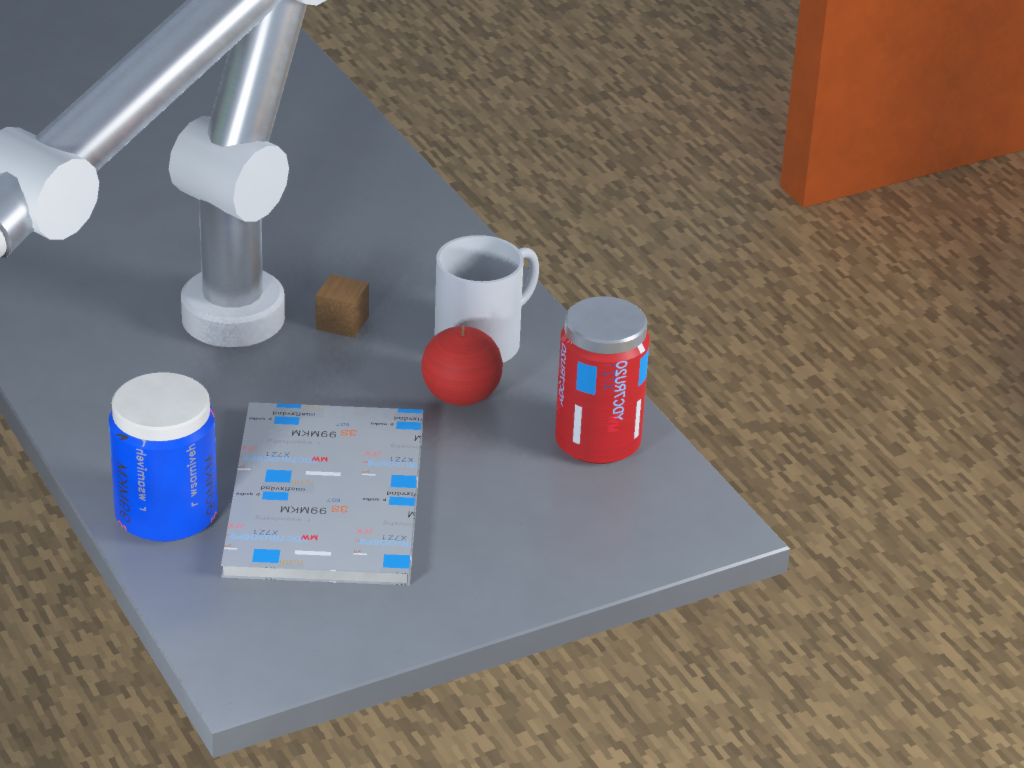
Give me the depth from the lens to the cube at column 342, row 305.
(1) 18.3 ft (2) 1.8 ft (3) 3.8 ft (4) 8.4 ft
(4)
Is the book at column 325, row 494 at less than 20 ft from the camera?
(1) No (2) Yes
(2)
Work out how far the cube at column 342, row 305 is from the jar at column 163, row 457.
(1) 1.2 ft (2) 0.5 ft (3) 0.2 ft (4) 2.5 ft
(1)
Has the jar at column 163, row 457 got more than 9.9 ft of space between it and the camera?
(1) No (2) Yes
(1)
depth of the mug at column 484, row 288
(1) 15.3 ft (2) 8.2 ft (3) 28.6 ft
(2)
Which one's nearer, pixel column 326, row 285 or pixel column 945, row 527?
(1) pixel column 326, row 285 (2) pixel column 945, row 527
(1)
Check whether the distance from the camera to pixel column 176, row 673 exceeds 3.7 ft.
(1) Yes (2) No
(1)
